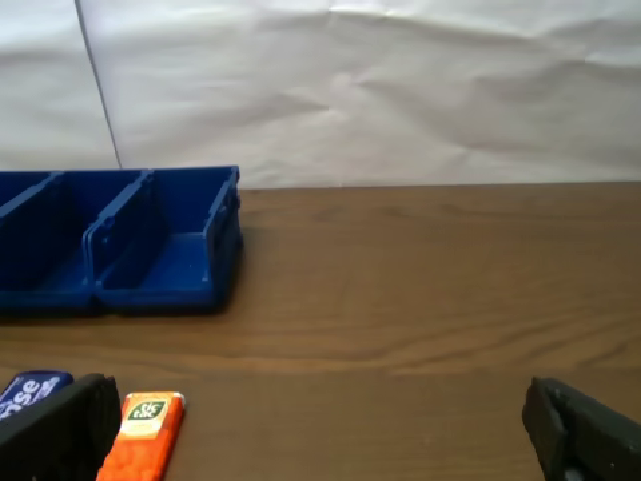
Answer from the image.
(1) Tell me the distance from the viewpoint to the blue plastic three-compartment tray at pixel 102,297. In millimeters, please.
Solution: 370
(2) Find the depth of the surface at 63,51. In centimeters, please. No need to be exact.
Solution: 50
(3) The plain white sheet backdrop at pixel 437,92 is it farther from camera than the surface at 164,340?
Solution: Yes
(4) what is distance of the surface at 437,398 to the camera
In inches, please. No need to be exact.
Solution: 12
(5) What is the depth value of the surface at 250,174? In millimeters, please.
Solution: 566
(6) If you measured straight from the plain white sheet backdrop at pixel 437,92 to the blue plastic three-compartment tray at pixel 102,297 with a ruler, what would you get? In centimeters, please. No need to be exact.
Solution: 41
